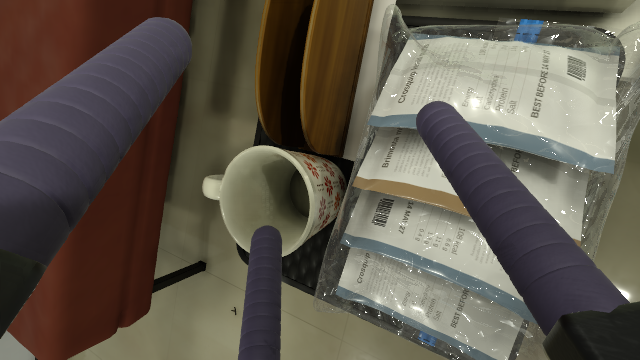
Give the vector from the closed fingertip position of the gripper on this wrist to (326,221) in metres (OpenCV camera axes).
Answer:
(0.016, 0.049, 0.097)

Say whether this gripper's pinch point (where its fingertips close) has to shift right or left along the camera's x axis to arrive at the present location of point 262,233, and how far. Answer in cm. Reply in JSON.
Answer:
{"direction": "left", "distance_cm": 1.9}

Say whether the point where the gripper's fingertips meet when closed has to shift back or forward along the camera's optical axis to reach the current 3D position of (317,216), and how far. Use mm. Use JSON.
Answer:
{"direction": "forward", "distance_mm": 65}

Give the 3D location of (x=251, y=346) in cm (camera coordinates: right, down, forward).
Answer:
(-2.7, 6.5, 12.0)

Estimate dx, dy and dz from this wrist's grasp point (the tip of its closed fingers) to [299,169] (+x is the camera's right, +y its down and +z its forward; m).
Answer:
(-0.002, 0.010, 0.059)

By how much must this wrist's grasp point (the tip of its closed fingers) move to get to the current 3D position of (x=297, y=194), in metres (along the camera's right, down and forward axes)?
(-0.011, 0.031, 0.159)

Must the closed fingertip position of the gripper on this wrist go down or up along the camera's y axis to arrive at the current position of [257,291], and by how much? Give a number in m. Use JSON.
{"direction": "down", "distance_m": 0.067}

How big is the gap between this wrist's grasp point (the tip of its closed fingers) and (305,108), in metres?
0.068

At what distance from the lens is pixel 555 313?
0.062 meters

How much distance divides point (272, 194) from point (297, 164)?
0.088 metres

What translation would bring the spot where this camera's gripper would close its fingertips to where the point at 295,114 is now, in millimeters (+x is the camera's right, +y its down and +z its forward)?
(-10, -39, 122)

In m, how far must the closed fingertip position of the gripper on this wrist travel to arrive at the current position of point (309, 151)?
0.159

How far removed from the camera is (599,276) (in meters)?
0.063

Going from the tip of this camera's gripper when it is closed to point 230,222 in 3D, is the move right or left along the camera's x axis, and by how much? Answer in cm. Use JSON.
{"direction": "left", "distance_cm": 5.6}

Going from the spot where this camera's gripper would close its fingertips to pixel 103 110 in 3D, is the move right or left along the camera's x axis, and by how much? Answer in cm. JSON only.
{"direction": "left", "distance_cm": 2.8}

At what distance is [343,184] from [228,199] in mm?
97

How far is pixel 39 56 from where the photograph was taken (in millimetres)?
518

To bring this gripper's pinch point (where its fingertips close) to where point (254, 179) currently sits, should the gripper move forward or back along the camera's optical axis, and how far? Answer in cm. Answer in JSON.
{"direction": "forward", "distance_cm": 11.3}

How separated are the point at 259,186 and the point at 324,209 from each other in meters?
0.072

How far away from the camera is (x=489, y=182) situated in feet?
0.287
